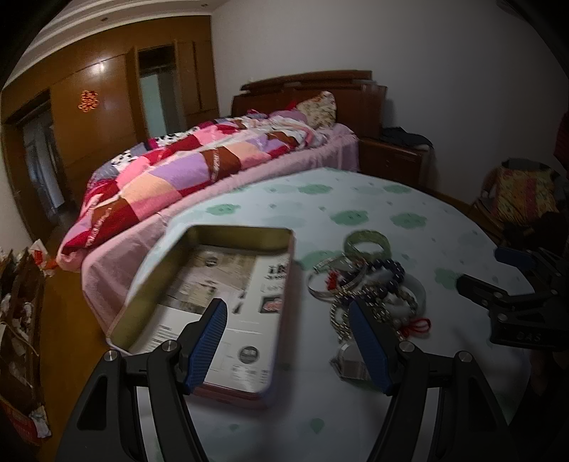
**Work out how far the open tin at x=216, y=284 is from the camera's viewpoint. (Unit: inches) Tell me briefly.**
It's 10 inches away.

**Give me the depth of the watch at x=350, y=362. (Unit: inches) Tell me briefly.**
6 inches.

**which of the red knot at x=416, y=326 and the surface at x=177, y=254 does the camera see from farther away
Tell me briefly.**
Farther: the surface at x=177, y=254

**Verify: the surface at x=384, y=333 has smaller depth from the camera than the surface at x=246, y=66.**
Yes

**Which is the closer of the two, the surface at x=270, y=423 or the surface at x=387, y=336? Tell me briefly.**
The surface at x=387, y=336 is the nearer one.

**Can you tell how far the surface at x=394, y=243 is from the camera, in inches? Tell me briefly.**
I'd estimate 12 inches.

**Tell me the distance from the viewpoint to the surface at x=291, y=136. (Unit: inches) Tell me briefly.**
Depth: 50 inches.

